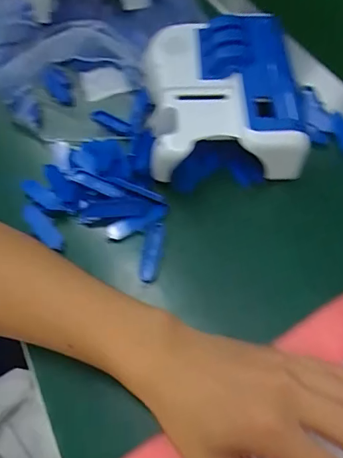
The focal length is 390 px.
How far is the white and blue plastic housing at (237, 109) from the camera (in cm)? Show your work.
Endpoints: (148, 122), (305, 122)
Physical size ~ 14.8 cm
Size in pixels = 305 - 148 = 157 px
Distance = focal length * physical size / size in pixels = 390 * 14.8 / 157 = 36.8 cm
